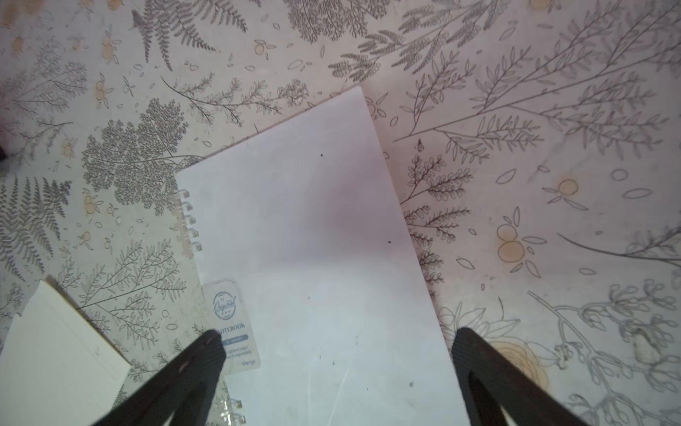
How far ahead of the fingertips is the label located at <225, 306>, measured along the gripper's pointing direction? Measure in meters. About 0.066 m.
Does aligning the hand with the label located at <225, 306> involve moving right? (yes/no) No.
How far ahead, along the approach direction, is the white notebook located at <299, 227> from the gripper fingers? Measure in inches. About 3.2 in.
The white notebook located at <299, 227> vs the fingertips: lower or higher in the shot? Higher.
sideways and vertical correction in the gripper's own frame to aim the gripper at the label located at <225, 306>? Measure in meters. Left 0.084 m, then down 0.054 m.
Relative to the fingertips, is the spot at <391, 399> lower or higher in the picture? Lower.
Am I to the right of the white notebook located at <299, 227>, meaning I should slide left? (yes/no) Yes.
